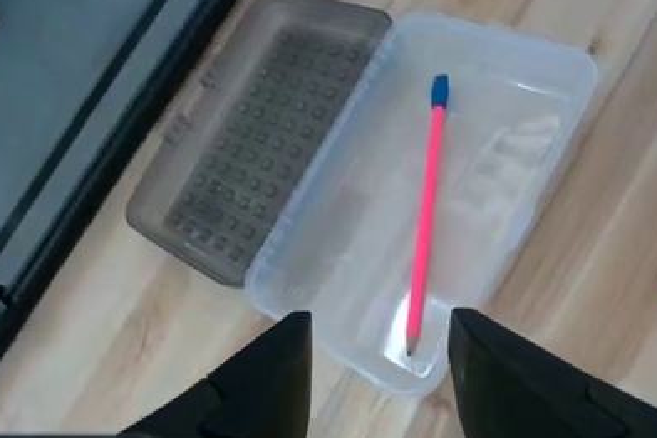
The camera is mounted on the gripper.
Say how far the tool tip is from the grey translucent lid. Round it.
approximately 0.33 m
